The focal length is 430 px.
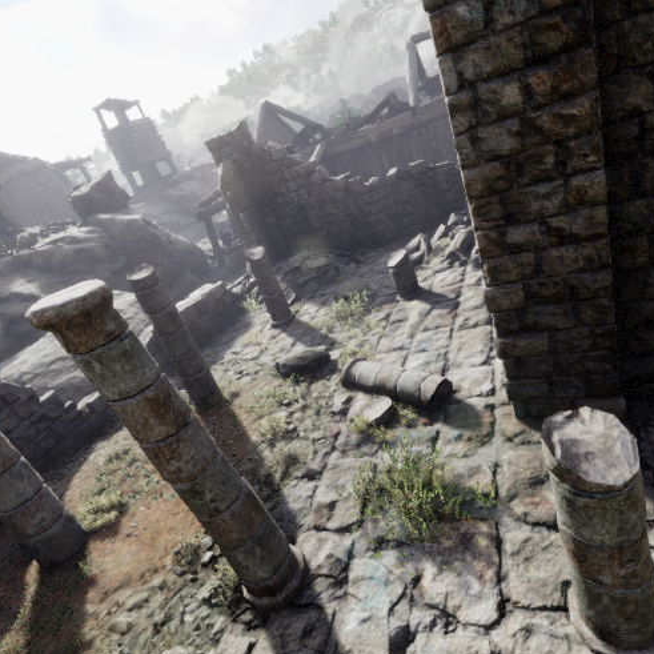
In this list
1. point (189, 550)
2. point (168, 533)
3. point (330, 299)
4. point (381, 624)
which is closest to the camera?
point (381, 624)

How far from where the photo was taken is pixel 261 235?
16.2m

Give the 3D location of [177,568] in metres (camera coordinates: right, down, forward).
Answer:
(-1.88, 3.04, 5.80)

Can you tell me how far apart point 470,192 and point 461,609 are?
13.6 ft

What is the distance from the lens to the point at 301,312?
41.5 feet

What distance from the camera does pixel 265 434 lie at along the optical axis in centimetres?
766

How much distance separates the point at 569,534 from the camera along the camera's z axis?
3.06 meters

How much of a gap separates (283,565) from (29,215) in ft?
133

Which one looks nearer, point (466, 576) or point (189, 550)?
point (466, 576)

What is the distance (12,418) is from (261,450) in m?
4.95

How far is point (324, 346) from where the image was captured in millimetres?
9453

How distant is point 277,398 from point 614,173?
6738 millimetres

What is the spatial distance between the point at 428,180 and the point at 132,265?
1342 centimetres

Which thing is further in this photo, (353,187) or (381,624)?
(353,187)

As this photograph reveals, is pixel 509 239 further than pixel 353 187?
No

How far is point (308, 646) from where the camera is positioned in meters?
4.51

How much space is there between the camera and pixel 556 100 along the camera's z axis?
365cm

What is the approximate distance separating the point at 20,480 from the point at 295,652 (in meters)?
4.18

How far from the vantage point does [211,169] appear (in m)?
38.1

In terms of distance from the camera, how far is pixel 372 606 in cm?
459

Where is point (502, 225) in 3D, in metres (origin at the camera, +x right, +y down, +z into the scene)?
(1.92, -1.11, 4.46)

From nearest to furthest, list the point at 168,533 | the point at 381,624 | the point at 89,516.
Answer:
1. the point at 381,624
2. the point at 168,533
3. the point at 89,516

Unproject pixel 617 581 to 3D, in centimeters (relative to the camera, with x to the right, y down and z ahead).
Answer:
(204, 177, 300)
